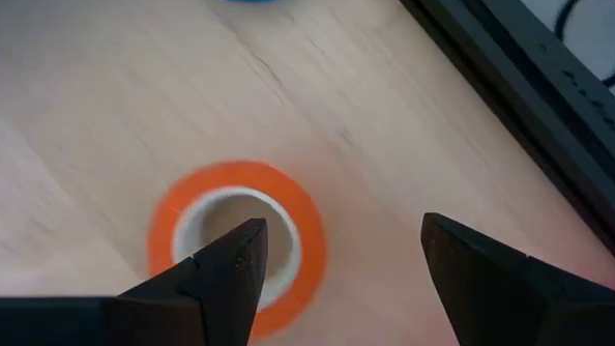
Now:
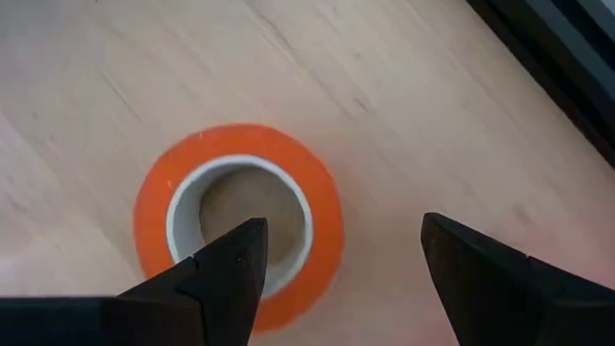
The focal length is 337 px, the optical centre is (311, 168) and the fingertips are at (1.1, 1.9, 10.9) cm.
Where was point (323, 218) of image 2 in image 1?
[309, 241]
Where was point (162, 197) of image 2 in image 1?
[170, 223]
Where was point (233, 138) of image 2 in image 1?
[232, 172]
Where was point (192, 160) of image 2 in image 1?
[196, 190]
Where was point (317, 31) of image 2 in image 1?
[306, 73]
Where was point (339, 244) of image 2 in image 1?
[323, 263]
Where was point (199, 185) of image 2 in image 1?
[202, 213]
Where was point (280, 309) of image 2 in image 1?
[270, 318]
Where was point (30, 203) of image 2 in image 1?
[52, 224]
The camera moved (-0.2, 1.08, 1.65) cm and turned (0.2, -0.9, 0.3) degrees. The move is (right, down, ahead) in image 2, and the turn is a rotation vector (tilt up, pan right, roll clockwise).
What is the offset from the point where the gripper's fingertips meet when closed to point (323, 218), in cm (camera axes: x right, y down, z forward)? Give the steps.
Match in image 1: (309, 241)
Lens distortion: small
With the camera's turn undone = (309, 241) rotated by (-0.2, 0.9, -0.3) degrees = (315, 242)
Parallax in y = 242 - 218 = 24 px
Pixels from centre = 242 - 168 = 74 px
Depth = (focal length * move down - pixels from centre * move ahead) / parallax = (337 * 1.08 - 74 * 1.65) / 24 = (363.96 - 122.1) / 24 = 241.86 / 24 = 10.1 cm
Right of the camera = (x - centre x) * depth / focal length = (323 - 311) * 10.1 / 337 = 0.4 cm
Down from the camera = (y - centre y) * depth / focal length = (218 - 168) * 10.1 / 337 = 1.5 cm
From the fingertips = (right, down, depth) - fingertips = (0.4, 1.5, 10.1) - (1.1, 1.9, 10.9) = (-0.7, -0.4, -0.8) cm
Is that point where the fingertips would close? yes
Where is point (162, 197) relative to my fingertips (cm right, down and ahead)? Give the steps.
Match in image 1: (170, 223)
Lens distortion: small
With the camera's turn undone = (170, 223) rotated by (-0.2, 0.9, -0.3) degrees = (176, 225)
Parallax in y = 225 - 197 = 28 px
Pixels from centre = 225 - 168 = 57 px
Depth = (focal length * move down - pixels from centre * move ahead) / parallax = (337 * 1.08 - 57 * 1.65) / 28 = (363.96 - 94.05) / 28 = 269.91 / 28 = 9.6 cm
Right of the camera = (x - centre x) * depth / focal length = (162 - 311) * 9.6 / 337 = -4.2 cm
Down from the camera = (y - centre y) * depth / focal length = (197 - 168) * 9.6 / 337 = 0.8 cm
From the fingertips = (right, down, depth) - fingertips = (-4.2, 0.8, 9.6) - (1.1, 1.9, 10.9) = (-5.3, -1.1, -1.3) cm
Is that point where the fingertips would close? no
